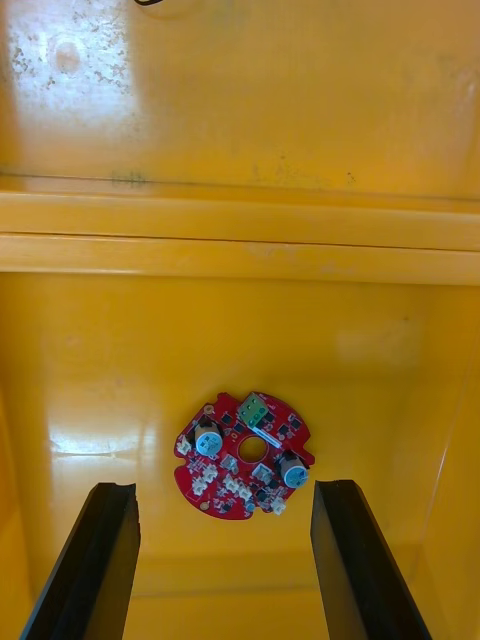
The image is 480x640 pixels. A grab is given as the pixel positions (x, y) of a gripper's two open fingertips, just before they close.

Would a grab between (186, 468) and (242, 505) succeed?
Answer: No

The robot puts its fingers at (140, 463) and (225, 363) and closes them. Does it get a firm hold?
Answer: No

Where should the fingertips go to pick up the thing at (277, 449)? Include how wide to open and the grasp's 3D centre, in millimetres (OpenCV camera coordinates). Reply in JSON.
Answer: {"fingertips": [[165, 457], [261, 514]], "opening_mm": 84, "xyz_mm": [-10, 121, 268]}

